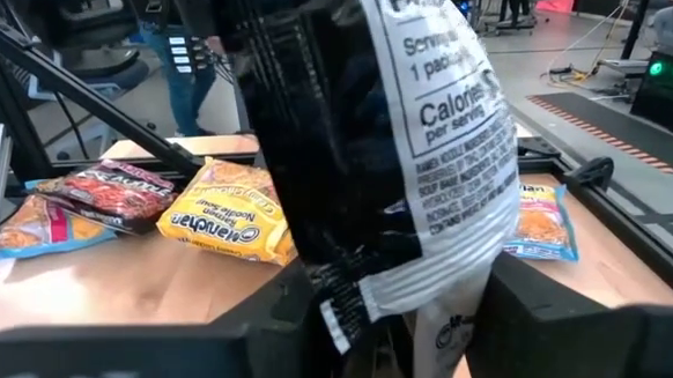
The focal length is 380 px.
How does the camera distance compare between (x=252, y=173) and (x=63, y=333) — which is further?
(x=252, y=173)

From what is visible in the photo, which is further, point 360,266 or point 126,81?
point 126,81

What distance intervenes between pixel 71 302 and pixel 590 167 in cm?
60.7

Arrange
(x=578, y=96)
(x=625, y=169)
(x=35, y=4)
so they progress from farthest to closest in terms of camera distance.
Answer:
(x=578, y=96) > (x=625, y=169) > (x=35, y=4)

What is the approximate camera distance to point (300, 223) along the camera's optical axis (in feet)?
0.21

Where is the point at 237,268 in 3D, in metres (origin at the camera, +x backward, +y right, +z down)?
(-0.388, -0.101, 0.082)

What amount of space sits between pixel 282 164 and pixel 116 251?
17.25 inches

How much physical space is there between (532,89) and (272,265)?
12.353 ft

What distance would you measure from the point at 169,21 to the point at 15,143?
1497 mm

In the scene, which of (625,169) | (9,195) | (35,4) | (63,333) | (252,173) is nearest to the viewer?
(63,333)

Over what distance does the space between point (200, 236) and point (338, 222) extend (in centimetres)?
32.8

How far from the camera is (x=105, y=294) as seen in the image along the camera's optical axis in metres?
0.37

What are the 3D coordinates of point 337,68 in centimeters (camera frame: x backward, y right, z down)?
(-5.4, 0.0, -1.7)

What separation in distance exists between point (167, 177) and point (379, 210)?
515 mm

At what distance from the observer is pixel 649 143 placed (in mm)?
2421

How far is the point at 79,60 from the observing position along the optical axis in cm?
230.8

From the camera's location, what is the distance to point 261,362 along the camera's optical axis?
0.04 m

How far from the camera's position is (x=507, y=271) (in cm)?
7.4

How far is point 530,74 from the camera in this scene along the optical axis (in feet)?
12.63

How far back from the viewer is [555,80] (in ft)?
11.92

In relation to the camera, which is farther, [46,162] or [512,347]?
[46,162]

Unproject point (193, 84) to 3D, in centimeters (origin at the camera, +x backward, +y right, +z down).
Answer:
(-196.7, -74.5, -54.5)

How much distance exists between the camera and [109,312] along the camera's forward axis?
34.7 centimetres
